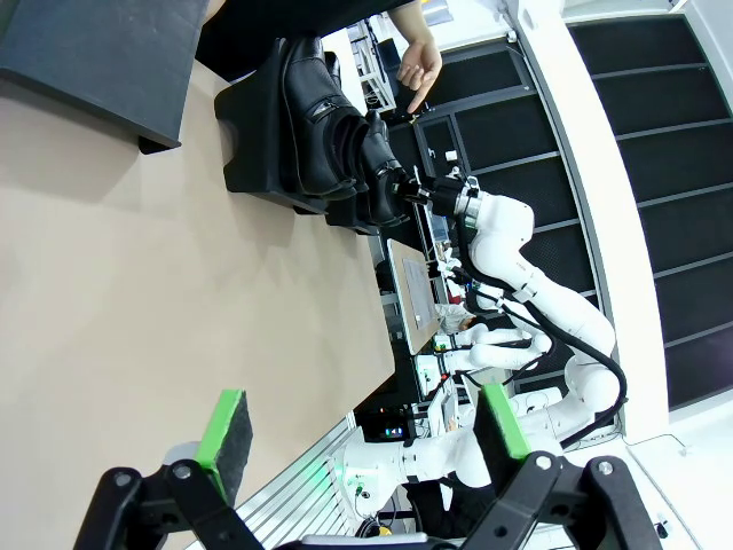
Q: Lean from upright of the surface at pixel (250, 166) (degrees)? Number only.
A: 4
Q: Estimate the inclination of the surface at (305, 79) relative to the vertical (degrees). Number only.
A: 24
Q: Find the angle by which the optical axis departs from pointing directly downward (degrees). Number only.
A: 75
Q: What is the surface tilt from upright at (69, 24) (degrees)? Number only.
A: 78
